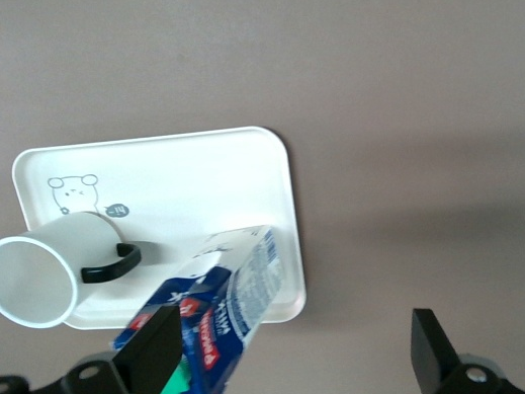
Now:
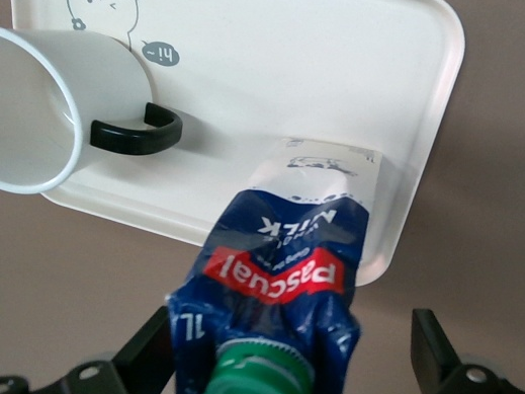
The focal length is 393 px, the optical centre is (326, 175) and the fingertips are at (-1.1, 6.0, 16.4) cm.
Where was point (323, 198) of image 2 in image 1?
[206, 270]
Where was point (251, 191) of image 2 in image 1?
[167, 280]
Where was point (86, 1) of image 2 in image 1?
[65, 195]
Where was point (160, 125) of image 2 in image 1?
[126, 255]
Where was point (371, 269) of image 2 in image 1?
[297, 305]
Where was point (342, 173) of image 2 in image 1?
[220, 252]
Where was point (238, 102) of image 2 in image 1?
[172, 224]
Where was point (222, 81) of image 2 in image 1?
[158, 214]
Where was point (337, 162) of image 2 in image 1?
[223, 245]
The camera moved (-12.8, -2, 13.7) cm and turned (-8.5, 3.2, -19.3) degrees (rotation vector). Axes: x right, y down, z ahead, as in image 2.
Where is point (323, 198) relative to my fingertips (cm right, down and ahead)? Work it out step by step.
In image 1: (206, 270)
Lens distortion: small
Corrected for the turn = (206, 270) rotated by (8.5, -3.2, 19.3) degrees = (169, 164)
Parallax in x = 169 - 323 = -154 px
Pixels from centre = 169 - 326 = -157 px
Depth = (focal length * move right - pixels from centre * move ahead) / parallax = (393 * (-12.8) - (-157) * 13.7) / (-154) = (-5030.4 - (-2150.9)) / (-154) = -2879.5 / (-154) = 18.7 cm
Right of the camera = (x - centre x) * depth / focal length = (323 - 326) * 18.7 / 393 = -0.1 cm
Down from the camera = (y - centre y) * depth / focal length = (198 - 175) * 18.7 / 393 = 1.1 cm
From the fingertips = (right, down, depth) - fingertips = (-0.1, 1.1, 18.7) - (-1.1, 6.0, 16.4) = (1.0, -4.9, 2.3) cm
Between the fingers? no
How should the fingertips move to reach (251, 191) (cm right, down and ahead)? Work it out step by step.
In image 1: (167, 280)
Lens distortion: small
Corrected for the turn = (167, 280) rotated by (8.5, -3.2, 19.3) degrees = (128, 161)
Parallax in x = 128 - 251 = -123 px
Pixels from centre = 128 - 326 = -198 px
Depth = (focal length * move right - pixels from centre * move ahead) / parallax = (393 * (-12.8) - (-198) * 13.7) / (-123) = (-5030.4 - (-2712.6)) / (-123) = -2317.8 / (-123) = 18.8 cm
Right of the camera = (x - centre x) * depth / focal length = (251 - 326) * 18.8 / 393 = -3.6 cm
Down from the camera = (y - centre y) * depth / focal length = (191 - 175) * 18.8 / 393 = 0.8 cm
From the fingertips = (right, down, depth) - fingertips = (-3.6, 0.8, 18.8) - (-1.1, 6.0, 16.4) = (-2.5, -5.2, 2.4) cm
Between the fingers? no
